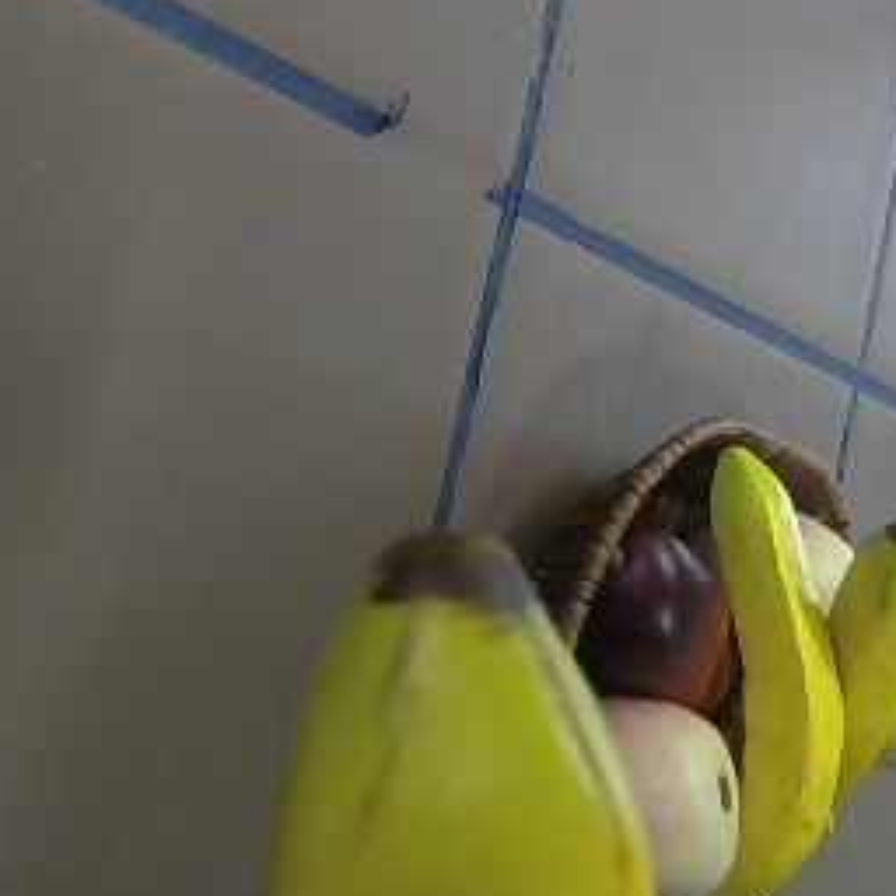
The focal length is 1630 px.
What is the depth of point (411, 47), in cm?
53.6
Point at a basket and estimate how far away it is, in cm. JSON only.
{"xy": [596, 523], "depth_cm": 60.6}
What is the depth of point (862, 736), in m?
0.66
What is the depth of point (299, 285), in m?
0.50
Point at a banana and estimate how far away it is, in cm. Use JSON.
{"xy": [456, 873], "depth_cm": 21.9}
